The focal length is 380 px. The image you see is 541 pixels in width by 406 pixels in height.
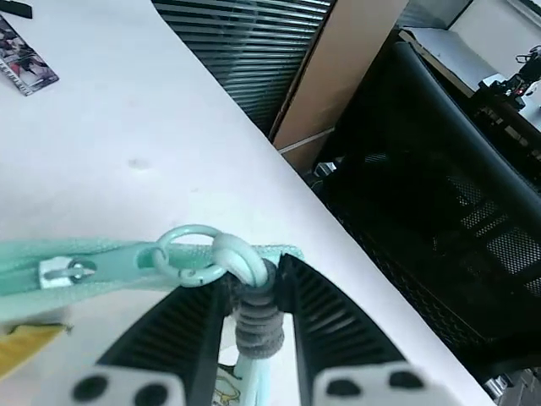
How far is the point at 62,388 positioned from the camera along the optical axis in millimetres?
74

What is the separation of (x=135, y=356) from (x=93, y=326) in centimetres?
26.3

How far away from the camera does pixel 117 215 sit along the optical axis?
399 millimetres

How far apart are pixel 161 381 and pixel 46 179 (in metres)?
0.38

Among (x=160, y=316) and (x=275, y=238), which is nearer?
(x=160, y=316)

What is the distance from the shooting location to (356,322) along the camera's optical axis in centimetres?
9.7

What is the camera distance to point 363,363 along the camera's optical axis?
3.30 inches

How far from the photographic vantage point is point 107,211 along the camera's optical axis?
0.40 metres

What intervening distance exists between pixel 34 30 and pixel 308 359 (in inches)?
23.84

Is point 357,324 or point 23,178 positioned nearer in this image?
point 357,324

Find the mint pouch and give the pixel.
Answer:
(109,254)

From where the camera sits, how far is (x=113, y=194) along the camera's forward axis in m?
0.41

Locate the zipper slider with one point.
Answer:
(63,270)

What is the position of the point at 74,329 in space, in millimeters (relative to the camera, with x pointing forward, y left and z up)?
(305, 151, -105)

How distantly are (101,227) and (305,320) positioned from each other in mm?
328

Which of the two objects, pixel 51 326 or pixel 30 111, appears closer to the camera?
pixel 51 326

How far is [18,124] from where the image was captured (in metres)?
0.41

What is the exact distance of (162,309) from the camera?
0.10m

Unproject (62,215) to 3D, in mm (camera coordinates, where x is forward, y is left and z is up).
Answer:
(370, 195, -17)
